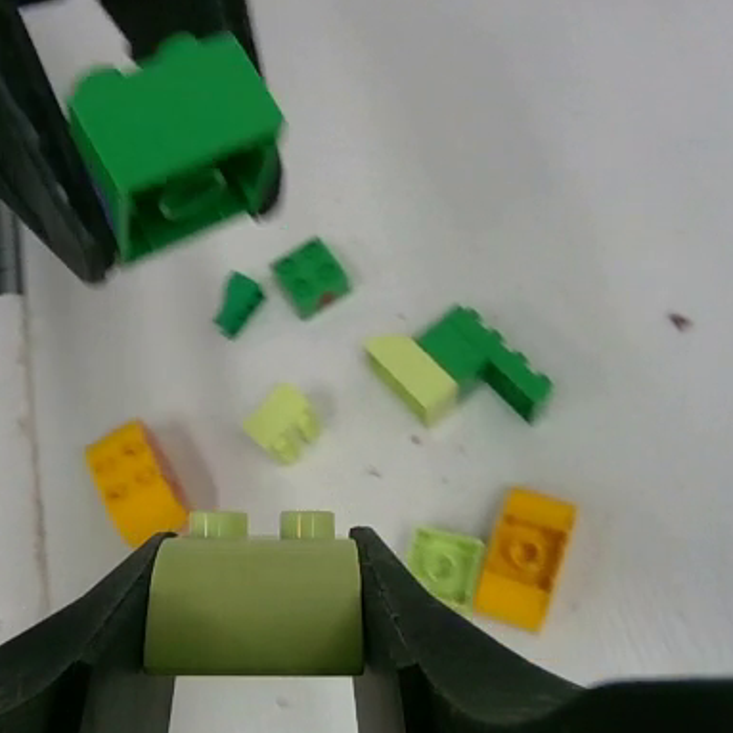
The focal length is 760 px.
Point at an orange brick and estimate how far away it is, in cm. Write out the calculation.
Pixel: (142, 496)
Endpoints: (104, 500), (169, 467)
Apparent span = √((169 − 104)² + (500 − 467)²) = 73 px
Physical span ≈ 3.5 cm
Distance from the camera = focal length × physical span ÷ apparent span = 760 × 3.5 ÷ 73 = 36.4 cm
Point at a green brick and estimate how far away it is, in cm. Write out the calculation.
Pixel: (177, 136)
Endpoints: (91, 173), (272, 101)
Apparent span = √((272 − 91)² + (173 − 101)²) = 195 px
Physical span ≈ 3.4 cm
Distance from the camera = focal length × physical span ÷ apparent span = 760 × 3.4 ÷ 195 = 13.3 cm
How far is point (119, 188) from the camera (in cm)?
12.2
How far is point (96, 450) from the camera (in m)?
0.38
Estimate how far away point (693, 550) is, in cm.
33.9
